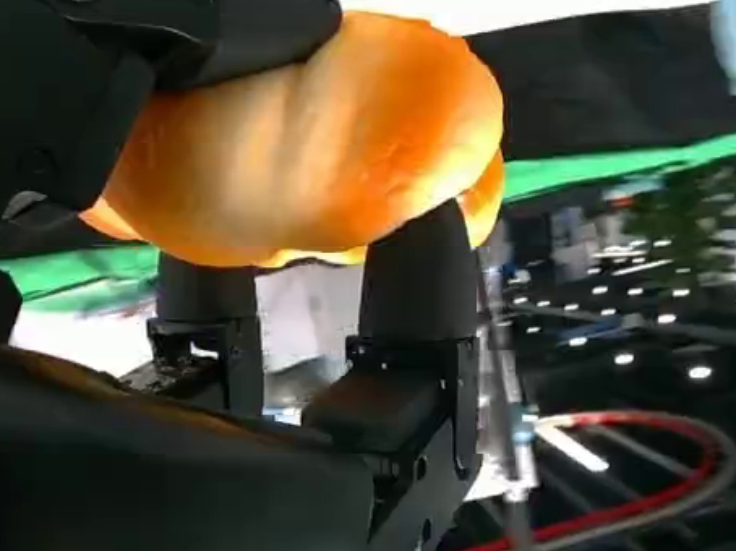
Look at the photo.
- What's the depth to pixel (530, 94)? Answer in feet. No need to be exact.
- 3 ft from the camera.
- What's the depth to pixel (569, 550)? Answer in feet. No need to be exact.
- 12 ft from the camera.
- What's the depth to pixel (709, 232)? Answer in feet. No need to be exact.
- 13 ft from the camera.
